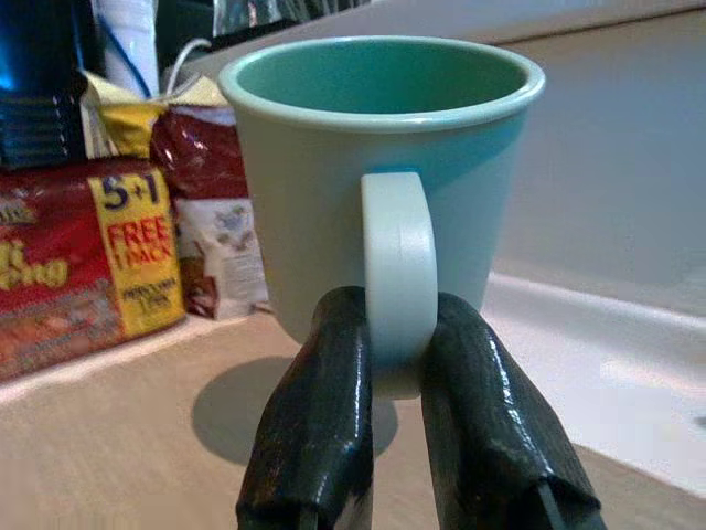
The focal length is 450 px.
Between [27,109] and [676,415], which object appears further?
[27,109]

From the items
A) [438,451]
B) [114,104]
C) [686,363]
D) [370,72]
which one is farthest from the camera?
[114,104]

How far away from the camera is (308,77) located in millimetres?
156

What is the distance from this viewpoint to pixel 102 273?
0.30m

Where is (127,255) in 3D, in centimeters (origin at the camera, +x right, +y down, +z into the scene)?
(-15.9, -0.7, 31.1)

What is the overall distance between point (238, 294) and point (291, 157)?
27.2 centimetres

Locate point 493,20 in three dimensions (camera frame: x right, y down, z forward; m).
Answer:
(0.085, -0.153, 0.280)

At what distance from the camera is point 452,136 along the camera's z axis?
3.78 inches

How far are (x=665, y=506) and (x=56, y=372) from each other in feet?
1.05

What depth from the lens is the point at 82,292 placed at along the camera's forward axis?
29.5cm

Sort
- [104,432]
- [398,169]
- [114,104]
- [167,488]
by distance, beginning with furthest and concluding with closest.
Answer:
[114,104], [104,432], [167,488], [398,169]

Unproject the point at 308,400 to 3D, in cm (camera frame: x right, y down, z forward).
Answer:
(-0.7, 1.9, 6.3)

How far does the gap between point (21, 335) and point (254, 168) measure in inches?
9.78

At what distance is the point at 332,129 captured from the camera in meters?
0.09

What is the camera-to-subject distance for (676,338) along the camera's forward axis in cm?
26.5

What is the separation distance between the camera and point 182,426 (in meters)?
0.22

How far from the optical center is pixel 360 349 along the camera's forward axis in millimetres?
71

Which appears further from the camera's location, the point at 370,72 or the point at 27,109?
the point at 27,109

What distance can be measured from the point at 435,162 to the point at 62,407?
0.24 meters

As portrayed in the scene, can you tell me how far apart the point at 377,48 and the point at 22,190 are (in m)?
0.24

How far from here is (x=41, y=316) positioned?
0.922ft

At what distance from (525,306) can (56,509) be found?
11.60 inches

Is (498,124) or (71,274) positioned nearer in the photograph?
(498,124)
